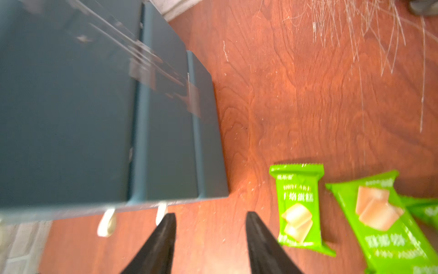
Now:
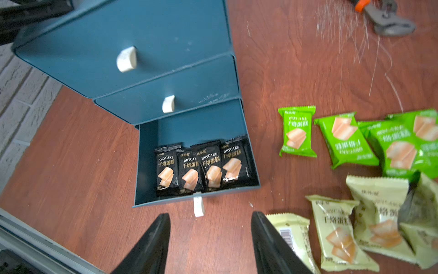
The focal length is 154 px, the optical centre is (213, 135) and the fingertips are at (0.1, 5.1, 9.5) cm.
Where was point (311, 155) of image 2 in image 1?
[326, 252]
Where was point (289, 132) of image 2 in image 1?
[287, 211]
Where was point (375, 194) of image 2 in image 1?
out of view
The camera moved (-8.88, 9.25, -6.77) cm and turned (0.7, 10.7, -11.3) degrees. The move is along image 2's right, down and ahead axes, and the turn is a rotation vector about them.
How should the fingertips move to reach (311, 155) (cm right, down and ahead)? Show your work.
In image 1: (326, 252)
Lens distortion: small
With the camera's turn undone = (326, 252) rotated by (-0.7, -10.7, 11.3) degrees = (266, 259)
Shift in y = 259 - 155 = 104 px
Pixels from centre = 259 - 135 = 124 px
Depth = (focal length × move down - pixels from centre × move ahead) / shift = (154 × 9.25 - 124 × (-6.77)) / 104 = (1424.5 - (-839.48)) / 104 = 2263.98 / 104 = 21.8 cm
Right of the camera ≈ 14.1 cm
Down from the camera ≈ 2.6 cm
Offset = (right, down, depth) - fingertips = (14.1, 2.6, 21.8) - (0.1, 5.1, 9.5) = (14.0, -2.5, 12.3) cm
Would the fingertips close on that exact spot? no
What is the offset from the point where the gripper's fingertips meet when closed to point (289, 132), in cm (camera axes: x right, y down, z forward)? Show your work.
In image 1: (287, 211)
Lens distortion: small
With the camera's turn undone = (287, 211) rotated by (-0.7, -10.7, 11.3) degrees = (240, 218)
Shift in y = 218 - 132 = 86 px
Pixels from centre = 218 - 135 = 83 px
Depth = (focal length × move down - pixels from centre × move ahead) / shift = (154 × 9.25 - 83 × (-6.77)) / 86 = (1424.5 - (-561.91)) / 86 = 1986.41 / 86 = 23.1 cm
Right of the camera ≈ 11.6 cm
Down from the camera ≈ -0.4 cm
Offset = (right, down, depth) - fingertips = (11.6, -0.4, 23.1) - (0.1, 5.1, 9.5) = (11.5, -5.5, 13.6) cm
Would the fingertips close on that exact spot? no
